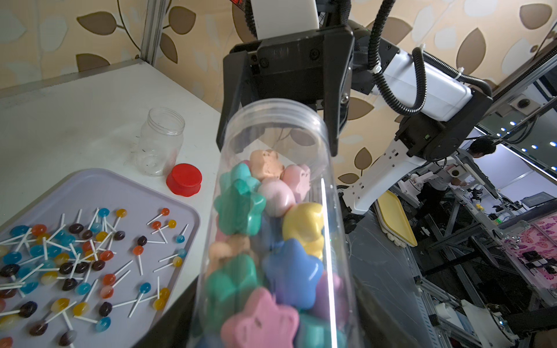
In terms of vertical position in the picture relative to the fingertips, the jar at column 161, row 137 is further up.
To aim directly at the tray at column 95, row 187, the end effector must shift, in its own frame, down.
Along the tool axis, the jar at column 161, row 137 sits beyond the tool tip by 0.288 m.
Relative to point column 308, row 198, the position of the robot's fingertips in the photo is lower.
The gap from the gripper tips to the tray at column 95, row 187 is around 0.409 m.
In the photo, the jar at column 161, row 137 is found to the left of the gripper.
